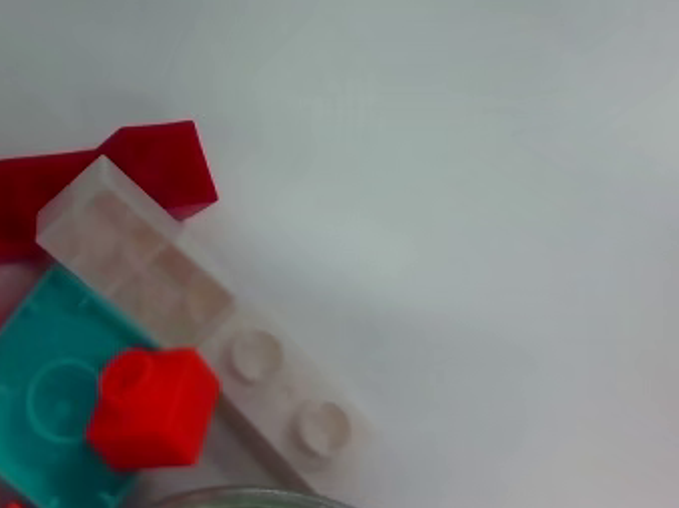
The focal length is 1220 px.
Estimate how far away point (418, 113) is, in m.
0.233
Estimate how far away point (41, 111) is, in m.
0.217
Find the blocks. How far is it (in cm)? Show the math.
Position in the image: (49, 332)
Endpoints: (6, 483), (136, 325)
Apparent size = sqrt((136 - 6)**2 + (483 - 325)**2) = 205 px
Real size ~ 3.1 cm
Depth = focal length * real size / apparent size = 1220 * 3.1 / 205 = 18.4 cm
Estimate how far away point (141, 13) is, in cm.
22.8
